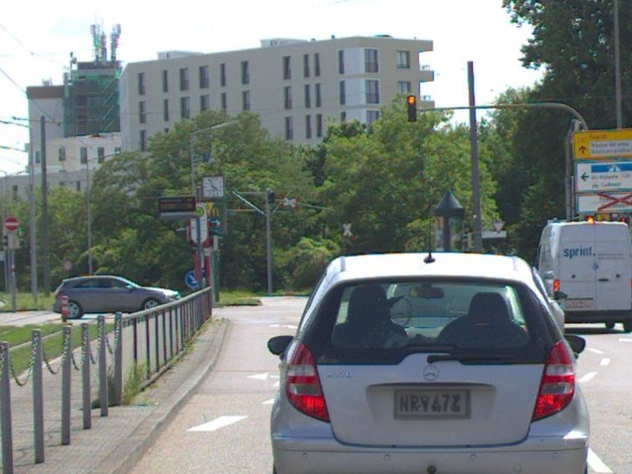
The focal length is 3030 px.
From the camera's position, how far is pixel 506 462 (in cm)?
1593

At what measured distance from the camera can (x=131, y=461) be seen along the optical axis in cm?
2171

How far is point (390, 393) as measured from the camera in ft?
52.4

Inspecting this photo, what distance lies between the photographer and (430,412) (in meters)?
16.0

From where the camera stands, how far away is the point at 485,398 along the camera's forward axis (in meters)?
16.0

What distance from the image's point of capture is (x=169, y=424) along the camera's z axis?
26.6 m
